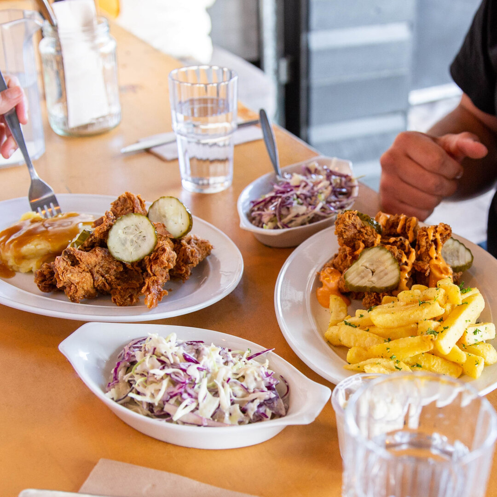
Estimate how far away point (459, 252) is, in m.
0.938
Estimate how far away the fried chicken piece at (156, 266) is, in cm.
90.9
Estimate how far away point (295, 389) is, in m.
0.819
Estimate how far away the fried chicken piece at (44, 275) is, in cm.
91.1
